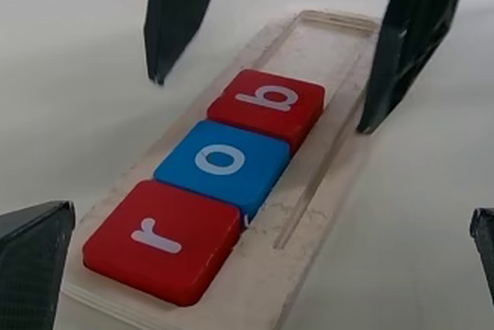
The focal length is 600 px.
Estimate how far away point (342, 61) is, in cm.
21.4
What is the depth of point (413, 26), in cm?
16.6
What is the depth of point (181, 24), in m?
0.209
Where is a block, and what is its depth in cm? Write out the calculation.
Position in the image: (164, 243)
Opposite edges: (108, 216), (221, 263)
Span in the image = √((221 − 108)² + (263 − 216)²) = 122 px
Actual span ≈ 3.1 cm
Depth = focal length × actual span ÷ span in the image = 600 × 3.1 ÷ 122 = 15.2 cm
